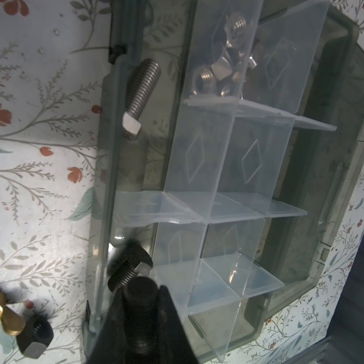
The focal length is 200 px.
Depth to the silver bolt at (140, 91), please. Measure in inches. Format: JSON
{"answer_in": 5.3}

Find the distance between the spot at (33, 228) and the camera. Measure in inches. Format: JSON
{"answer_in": 5.1}

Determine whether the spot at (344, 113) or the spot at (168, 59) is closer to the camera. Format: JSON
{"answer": "spot at (168, 59)"}

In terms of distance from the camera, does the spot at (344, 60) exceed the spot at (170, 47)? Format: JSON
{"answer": true}

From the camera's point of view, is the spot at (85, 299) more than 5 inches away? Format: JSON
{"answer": true}

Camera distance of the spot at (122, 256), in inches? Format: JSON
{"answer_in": 7.0}

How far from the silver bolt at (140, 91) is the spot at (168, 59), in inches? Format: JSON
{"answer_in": 1.6}

